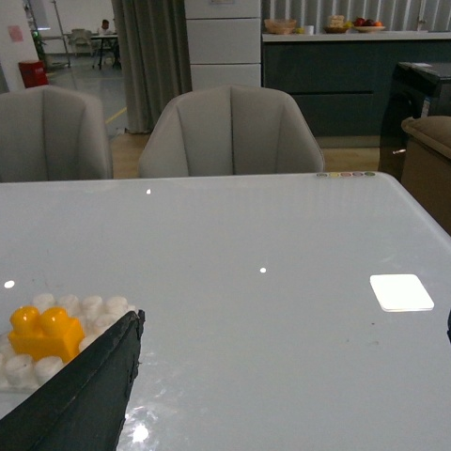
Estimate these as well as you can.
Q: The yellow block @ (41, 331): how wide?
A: 0.050 m
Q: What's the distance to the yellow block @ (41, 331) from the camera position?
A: 0.384 m
